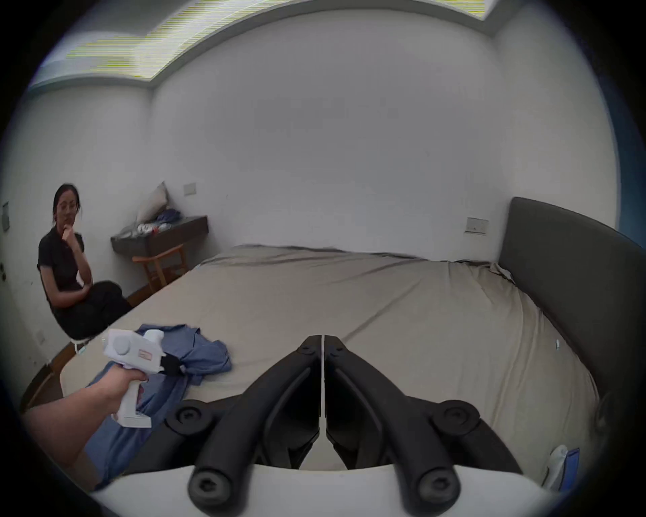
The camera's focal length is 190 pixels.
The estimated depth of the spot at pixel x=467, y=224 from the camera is 985 mm.
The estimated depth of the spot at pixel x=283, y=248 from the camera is 1295 mm.
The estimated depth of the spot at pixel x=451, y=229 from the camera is 1027 mm.
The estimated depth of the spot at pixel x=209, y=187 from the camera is 1289 mm.
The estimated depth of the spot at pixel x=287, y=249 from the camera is 1279 mm.
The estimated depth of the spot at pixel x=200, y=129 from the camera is 1104 mm.
